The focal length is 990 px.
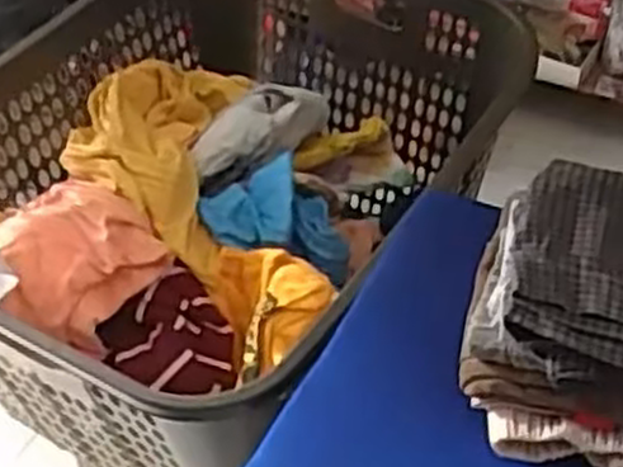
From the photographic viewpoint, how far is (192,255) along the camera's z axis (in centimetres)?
93.4

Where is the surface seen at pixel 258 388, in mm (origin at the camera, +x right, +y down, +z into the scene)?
(-37, 110, 698)

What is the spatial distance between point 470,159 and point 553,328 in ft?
1.235

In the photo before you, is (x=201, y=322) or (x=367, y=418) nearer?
(x=367, y=418)

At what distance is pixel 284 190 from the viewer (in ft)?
3.016

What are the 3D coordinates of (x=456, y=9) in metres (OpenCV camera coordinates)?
(0.152, -0.234, 1.035)

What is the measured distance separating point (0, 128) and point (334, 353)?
0.456m

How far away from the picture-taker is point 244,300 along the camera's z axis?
0.888 metres

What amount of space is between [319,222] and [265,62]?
39.2cm

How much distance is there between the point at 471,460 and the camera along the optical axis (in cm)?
64.3

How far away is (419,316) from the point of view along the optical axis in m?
0.692

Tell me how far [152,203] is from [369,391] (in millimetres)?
342

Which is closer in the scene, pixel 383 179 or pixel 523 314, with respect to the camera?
pixel 523 314

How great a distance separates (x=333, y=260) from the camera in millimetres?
896

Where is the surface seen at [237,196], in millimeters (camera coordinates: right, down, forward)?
(-68, -35, 942)

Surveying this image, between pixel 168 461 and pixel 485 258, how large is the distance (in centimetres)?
32.4

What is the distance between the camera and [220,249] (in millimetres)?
907

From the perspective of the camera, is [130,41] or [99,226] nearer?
[99,226]

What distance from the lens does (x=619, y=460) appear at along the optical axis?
0.595 m

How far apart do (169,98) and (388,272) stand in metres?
0.440

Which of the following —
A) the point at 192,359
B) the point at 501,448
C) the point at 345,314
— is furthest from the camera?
the point at 192,359

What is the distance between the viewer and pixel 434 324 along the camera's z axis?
0.686 meters

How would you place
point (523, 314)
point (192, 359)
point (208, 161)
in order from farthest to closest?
point (208, 161) → point (192, 359) → point (523, 314)
